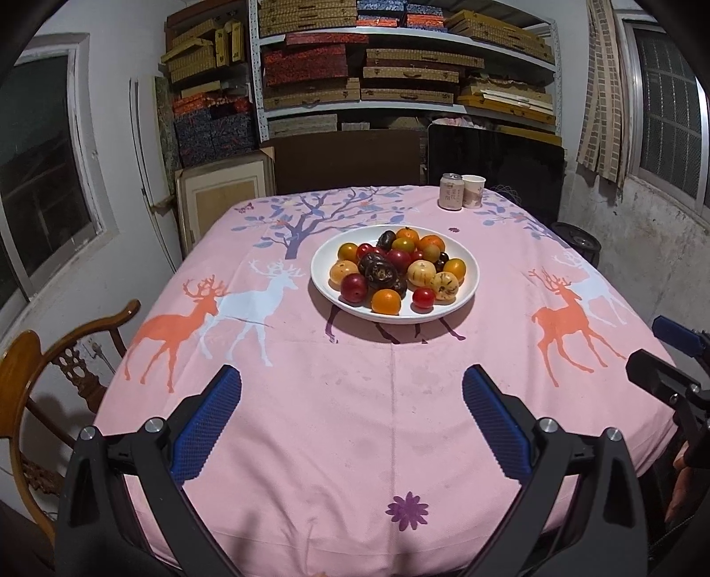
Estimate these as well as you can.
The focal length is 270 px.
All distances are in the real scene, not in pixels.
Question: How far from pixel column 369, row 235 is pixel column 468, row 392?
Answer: 42.8 centimetres

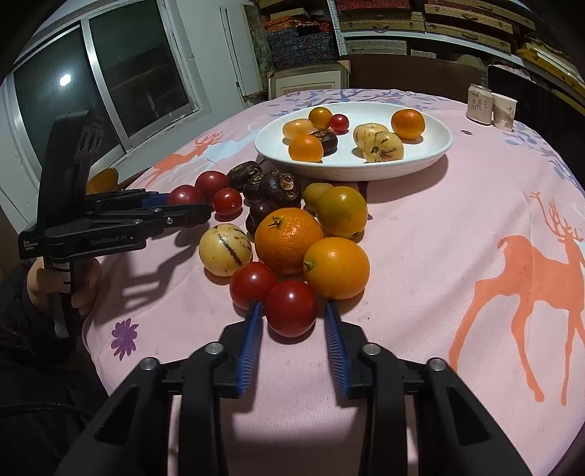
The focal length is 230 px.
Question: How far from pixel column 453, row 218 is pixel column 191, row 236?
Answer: 24.5 centimetres

